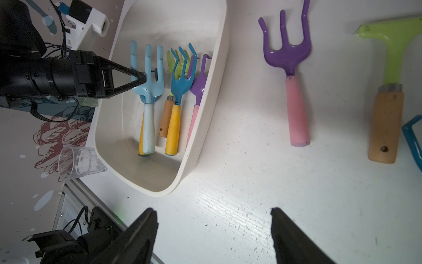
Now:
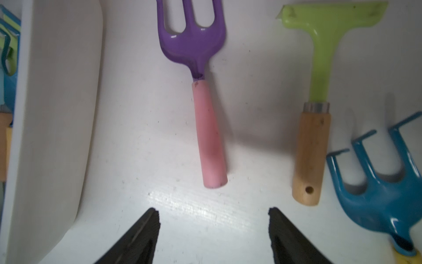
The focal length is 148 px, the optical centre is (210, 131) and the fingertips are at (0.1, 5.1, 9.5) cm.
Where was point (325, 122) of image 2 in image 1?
[398, 97]
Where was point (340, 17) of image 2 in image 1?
[409, 26]
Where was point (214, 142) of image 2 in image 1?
[301, 114]
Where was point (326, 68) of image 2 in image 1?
[398, 61]
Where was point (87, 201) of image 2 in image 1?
[203, 155]
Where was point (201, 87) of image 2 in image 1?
[293, 80]
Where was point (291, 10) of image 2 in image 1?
[367, 27]
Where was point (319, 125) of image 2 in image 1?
[392, 100]
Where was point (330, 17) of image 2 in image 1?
[400, 28]
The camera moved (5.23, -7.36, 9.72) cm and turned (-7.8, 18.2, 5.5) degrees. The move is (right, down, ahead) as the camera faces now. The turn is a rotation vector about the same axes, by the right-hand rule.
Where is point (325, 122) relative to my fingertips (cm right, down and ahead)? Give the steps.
In image 1: (398, 97)
Lens distortion: small
Corrected for the turn = (398, 97) rotated by (7.8, -18.2, -5.5) degrees = (309, 75)
Shift in y = 75 - 122 = -47 px
Pixels from centre = 75 - 131 = -56 px
Depth = (focal length * move down - pixels from centre * move ahead) / shift = (148 * (-7.36) - (-56) * 9.72) / (-47) = (-1089.28 - (-544.32)) / (-47) = -544.96 / (-47) = 11.6 cm
Right of the camera = (x - centre x) * depth / focal length = (325 - 210) * 11.6 / 148 = 9.0 cm
Down from the camera = (y - centre y) * depth / focal length = (122 - 131) * 11.6 / 148 = -0.7 cm
Offset = (right, down, depth) - fingertips = (9.0, -0.7, 11.6) - (0.1, 5.1, 9.5) = (8.9, -5.8, 2.1) cm
Would closing now pinch that exact spot? no
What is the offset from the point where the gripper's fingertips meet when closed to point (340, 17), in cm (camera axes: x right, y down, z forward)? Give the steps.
In image 1: (409, 26)
Lens distortion: small
Corrected for the turn = (409, 26) rotated by (7.8, -18.2, -5.5) degrees = (317, 15)
Shift in x = 317 - 340 = -23 px
Pixels from centre = 317 - 210 = 107 px
Depth = (focal length * move right - pixels from centre * move ahead) / shift = (148 * 5.23 - 107 * 9.72) / (-23) = (774.04 - 1040.04) / (-23) = -266 / (-23) = 11.6 cm
Right of the camera ~ 10.2 cm
Down from the camera ~ -8.4 cm
Offset = (right, down, depth) - fingertips = (10.2, -8.4, 11.6) - (0.1, 5.1, 9.5) = (10.1, -13.5, 2.1) cm
Would closing now pinch that exact spot? no
